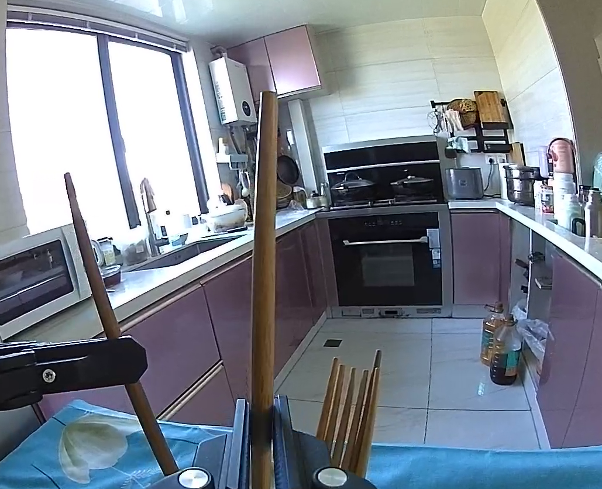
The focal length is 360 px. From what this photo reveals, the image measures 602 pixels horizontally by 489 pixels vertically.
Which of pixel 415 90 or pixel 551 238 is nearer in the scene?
pixel 551 238

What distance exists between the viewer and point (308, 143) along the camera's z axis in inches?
111.20

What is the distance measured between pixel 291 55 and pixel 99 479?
2.787m

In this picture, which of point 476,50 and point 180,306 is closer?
point 180,306

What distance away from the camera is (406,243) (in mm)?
2282

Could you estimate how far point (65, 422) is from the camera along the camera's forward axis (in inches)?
17.28

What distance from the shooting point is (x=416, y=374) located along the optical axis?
5.573ft

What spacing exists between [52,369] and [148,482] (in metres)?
0.333

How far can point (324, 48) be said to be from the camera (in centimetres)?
265.0

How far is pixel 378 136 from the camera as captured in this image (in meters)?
2.693

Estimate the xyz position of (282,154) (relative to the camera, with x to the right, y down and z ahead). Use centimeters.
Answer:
(-13.4, -74.0, 288.5)

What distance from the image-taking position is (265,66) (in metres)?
2.567

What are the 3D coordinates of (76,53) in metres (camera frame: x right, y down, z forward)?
(-1.103, -1.094, 1.434)

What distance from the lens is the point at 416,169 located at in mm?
2463

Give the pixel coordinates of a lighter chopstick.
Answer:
[264, 267]

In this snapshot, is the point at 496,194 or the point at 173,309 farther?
the point at 496,194

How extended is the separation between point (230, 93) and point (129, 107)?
2.556ft

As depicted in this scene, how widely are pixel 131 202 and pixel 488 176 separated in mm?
2419
